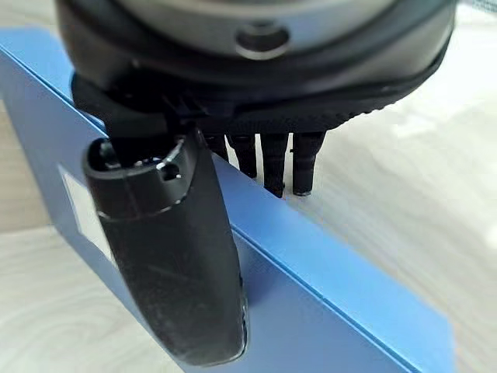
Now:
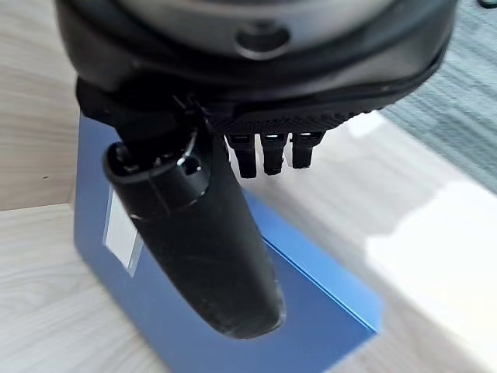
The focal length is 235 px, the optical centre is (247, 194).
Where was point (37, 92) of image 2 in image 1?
hidden
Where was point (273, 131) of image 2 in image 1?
on the gripper
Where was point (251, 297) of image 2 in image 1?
on the gripper
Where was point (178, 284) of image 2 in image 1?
on the gripper
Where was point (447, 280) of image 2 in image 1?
out of view
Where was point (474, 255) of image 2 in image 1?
out of view
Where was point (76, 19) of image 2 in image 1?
on the gripper
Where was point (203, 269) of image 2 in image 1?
on the gripper
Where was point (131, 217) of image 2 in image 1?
on the gripper
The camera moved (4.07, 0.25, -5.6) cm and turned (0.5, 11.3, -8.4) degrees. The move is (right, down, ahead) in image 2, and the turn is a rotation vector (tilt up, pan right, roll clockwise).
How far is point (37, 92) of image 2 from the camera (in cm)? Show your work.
In image 1: hidden, so can't triangulate
Estimated depth ≈ 23.7 cm
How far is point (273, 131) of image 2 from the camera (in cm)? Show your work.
In image 1: it moves with the camera, so can't triangulate
Estimated depth ≈ 7.4 cm
